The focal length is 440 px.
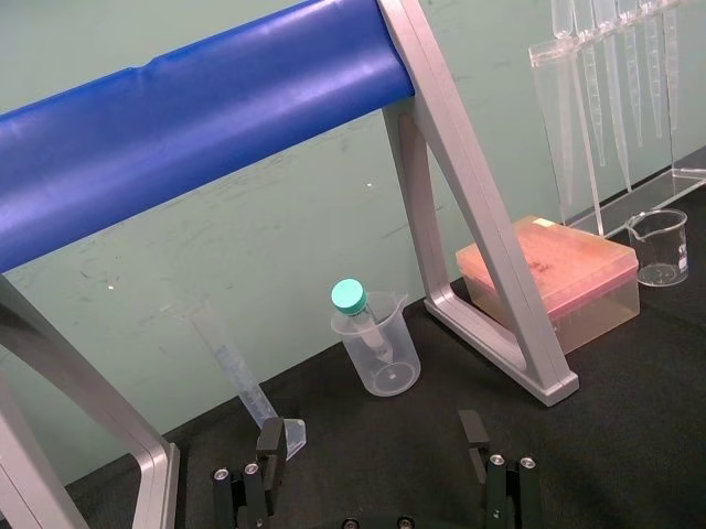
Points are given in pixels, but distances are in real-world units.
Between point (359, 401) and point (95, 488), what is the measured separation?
0.27m

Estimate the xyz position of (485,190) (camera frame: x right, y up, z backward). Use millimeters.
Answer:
(75, 44, -255)

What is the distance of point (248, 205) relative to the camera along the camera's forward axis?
2.135 ft

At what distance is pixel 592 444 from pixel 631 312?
112 mm

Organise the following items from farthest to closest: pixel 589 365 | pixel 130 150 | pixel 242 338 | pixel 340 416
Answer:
pixel 242 338, pixel 340 416, pixel 589 365, pixel 130 150

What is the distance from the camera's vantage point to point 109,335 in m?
0.66

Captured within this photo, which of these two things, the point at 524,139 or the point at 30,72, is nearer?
the point at 30,72

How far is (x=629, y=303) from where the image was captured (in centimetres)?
30.5

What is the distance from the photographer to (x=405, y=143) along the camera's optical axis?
12.82 inches

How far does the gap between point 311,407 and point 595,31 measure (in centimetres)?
35.0

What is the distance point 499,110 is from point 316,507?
66.2 cm

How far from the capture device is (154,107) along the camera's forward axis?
23.0 cm

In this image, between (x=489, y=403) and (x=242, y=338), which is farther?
(x=242, y=338)

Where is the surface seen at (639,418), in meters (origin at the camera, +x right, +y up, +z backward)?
(0.161, -0.088, -0.248)

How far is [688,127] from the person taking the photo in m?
0.82

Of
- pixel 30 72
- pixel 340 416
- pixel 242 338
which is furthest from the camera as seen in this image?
pixel 242 338

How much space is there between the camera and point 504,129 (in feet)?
2.44

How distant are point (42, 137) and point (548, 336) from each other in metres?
0.30

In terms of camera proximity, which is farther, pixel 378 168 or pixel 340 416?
pixel 378 168

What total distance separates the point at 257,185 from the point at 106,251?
23.3 centimetres

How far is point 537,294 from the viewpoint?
26.5cm

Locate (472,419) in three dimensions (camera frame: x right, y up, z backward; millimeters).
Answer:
(46, -62, -173)

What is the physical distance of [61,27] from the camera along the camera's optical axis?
0.53m
